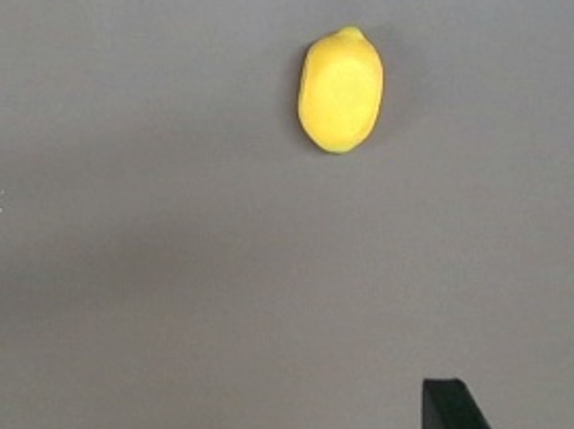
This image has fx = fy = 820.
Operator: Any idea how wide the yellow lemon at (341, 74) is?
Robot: I'd estimate 0.056 m.
